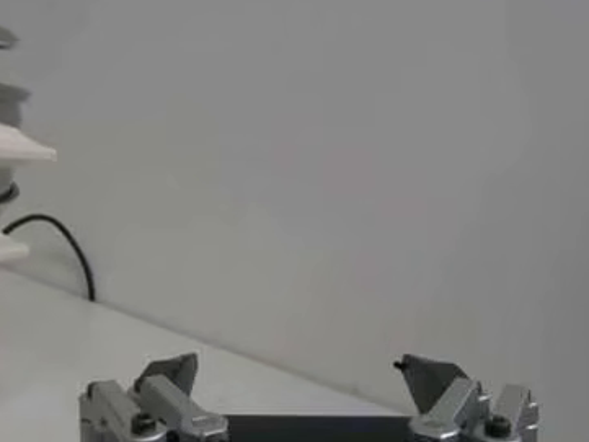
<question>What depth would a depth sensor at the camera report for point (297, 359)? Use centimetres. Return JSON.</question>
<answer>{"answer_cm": 55.1}</answer>
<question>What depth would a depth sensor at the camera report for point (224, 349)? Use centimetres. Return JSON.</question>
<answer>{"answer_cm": 56.6}</answer>
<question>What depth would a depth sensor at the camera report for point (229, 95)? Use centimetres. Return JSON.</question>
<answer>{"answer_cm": 56.8}</answer>
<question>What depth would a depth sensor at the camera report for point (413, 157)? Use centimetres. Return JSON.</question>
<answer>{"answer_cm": 51.7}</answer>
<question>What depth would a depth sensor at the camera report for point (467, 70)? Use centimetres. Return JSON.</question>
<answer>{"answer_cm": 50.1}</answer>
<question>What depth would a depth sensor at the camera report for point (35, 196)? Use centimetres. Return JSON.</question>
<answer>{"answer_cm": 63.1}</answer>
